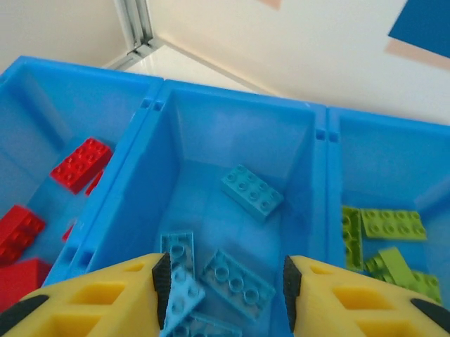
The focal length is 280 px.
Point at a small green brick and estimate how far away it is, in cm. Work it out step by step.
Location: (383, 224)
Endpoints: (363, 223), (422, 226)
Size in pixels = √((422 - 363)² + (226 - 223)²) = 59 px
Real size ≈ 6.3 cm
Distance = focal length · real size / size in pixels = 280 · 6.3 / 59 = 29.9 cm
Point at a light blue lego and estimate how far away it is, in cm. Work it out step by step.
Location: (241, 184)
Endpoints: (229, 172), (272, 210)
Size in pixels = √((272 - 229)² + (210 - 172)²) = 57 px
Real size ≈ 6.2 cm
Distance = focal length · real size / size in pixels = 280 · 6.2 / 57 = 30.5 cm
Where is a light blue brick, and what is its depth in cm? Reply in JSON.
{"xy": [177, 242], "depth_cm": 26.3}
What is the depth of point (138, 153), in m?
0.21
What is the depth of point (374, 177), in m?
0.29
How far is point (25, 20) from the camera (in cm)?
36.5
